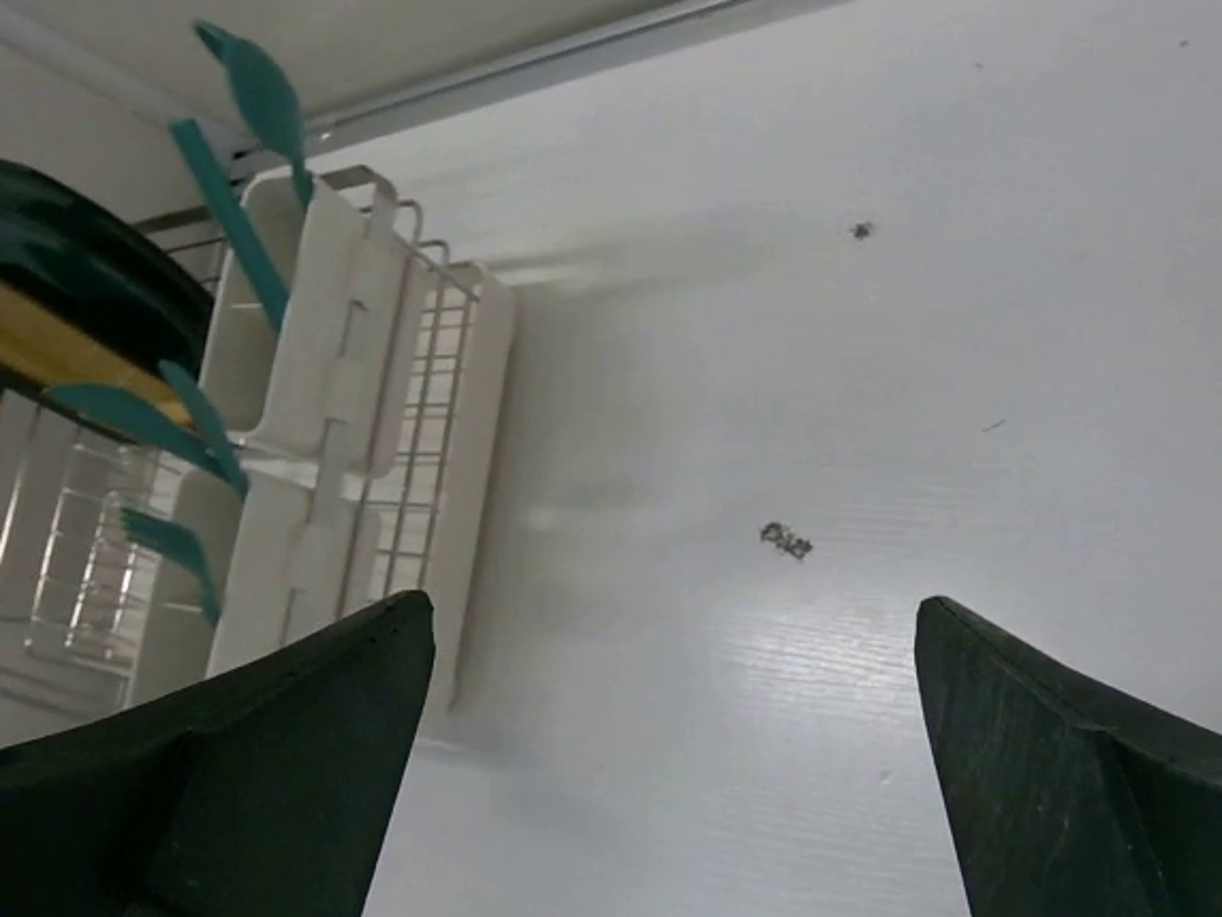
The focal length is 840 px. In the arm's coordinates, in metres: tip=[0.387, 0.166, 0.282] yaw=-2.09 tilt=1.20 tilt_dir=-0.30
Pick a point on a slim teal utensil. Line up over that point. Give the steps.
Slim teal utensil: at (206, 417)
Spot straight below the gripper: (985, 689)
Error right in the image ≈ -0.241 m
Error up in the image ≈ 0.099 m
Image right, in the arm's axes = (cos(yaw), sin(yaw)) = (cos(-2.09), sin(-2.09)) = (-0.496, -0.868)
Image up, in the arm's axes = (-sin(yaw), cos(yaw)) = (0.868, -0.496)
Move = error right × image right + error up × image up = -0.241 × (-0.496, -0.868) + 0.099 × (0.868, -0.496) = (0.205, 0.160) m
Target = tip + move = (0.387, 0.166) + (0.205, 0.160) = (0.592, 0.326) m
Length of the move = √(0.205² + 0.160²) = 0.260 m
Lined up before moving (within 0.02 m)? 0.260 ≥ 0.02, so no
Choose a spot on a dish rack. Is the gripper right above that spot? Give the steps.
Dish rack: at (364, 417)
Spot straight below the gripper: (985, 689)
Error right in the image ≈ -0.265 m
Error up in the image ≈ 0.134 m
Image right, in the arm's axes = (cos(yaw), sin(yaw)) = (cos(-2.09), sin(-2.09)) = (-0.496, -0.868)
Image up, in the arm's axes = (-sin(yaw), cos(yaw)) = (0.868, -0.496)
Move = error right × image right + error up × image up = -0.265 × (-0.496, -0.868) + 0.134 × (0.868, -0.496) = (0.248, 0.164) m
Target = tip + move = (0.387, 0.166) + (0.248, 0.164) = (0.635, 0.330) m
Length of the move = √(0.248² + 0.164²) = 0.297 m
Lined up (within 0.02 m)? 0.297 ≥ 0.02, so no
